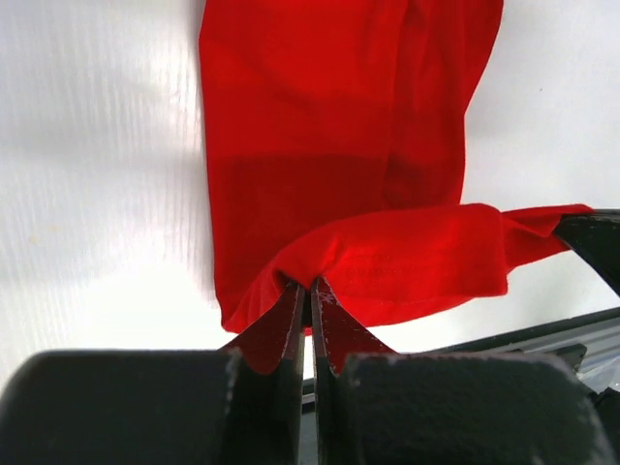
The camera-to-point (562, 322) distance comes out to fifty centimetres.
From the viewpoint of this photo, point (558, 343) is fifty-one centimetres away.
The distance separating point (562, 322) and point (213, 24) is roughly fifty-three centimetres.
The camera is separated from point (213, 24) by nineteen centimetres.
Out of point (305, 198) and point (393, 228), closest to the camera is point (393, 228).
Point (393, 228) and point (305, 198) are ten centimetres apart.
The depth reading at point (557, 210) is twenty-one centimetres.
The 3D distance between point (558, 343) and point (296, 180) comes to forty-seven centimetres.
